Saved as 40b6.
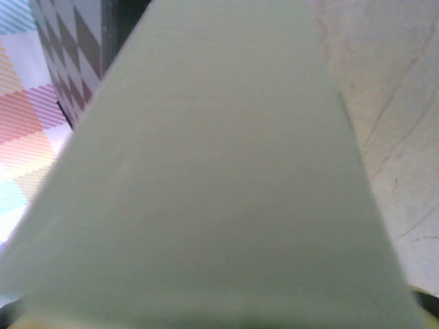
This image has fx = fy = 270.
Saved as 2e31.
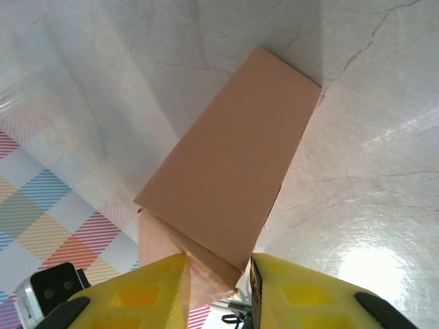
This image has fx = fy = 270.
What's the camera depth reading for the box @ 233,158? 10.1cm
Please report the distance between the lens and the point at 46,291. 23.1cm
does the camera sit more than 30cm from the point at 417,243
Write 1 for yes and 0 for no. 0
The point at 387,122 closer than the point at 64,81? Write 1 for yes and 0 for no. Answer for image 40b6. 1
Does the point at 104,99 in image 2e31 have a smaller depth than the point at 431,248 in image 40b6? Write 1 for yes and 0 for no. 0
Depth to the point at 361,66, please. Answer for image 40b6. 9.8cm
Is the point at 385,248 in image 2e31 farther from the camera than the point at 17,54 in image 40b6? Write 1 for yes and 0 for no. 0
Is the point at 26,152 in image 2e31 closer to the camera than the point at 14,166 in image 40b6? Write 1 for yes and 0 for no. 0
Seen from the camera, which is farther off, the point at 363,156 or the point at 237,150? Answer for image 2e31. the point at 363,156
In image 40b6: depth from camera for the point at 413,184 10.1cm
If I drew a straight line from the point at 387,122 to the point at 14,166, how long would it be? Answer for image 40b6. 61.5cm
